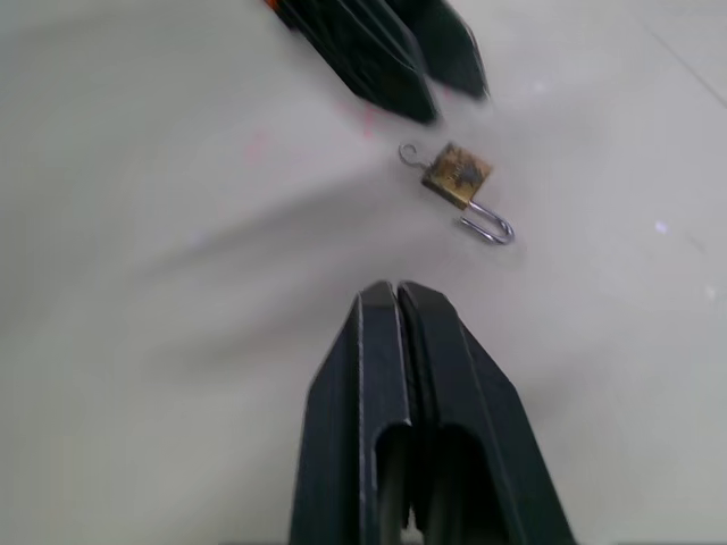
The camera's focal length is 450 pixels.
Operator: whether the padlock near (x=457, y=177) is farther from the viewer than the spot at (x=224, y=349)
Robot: yes
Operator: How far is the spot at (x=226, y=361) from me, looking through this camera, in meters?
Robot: 0.151 meters
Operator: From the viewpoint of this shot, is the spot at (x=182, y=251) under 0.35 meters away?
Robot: yes
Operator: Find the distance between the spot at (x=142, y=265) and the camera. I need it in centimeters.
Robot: 16.6 centimeters
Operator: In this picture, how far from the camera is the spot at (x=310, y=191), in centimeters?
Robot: 18.8 centimeters
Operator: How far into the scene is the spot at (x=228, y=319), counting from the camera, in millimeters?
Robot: 160 millimeters
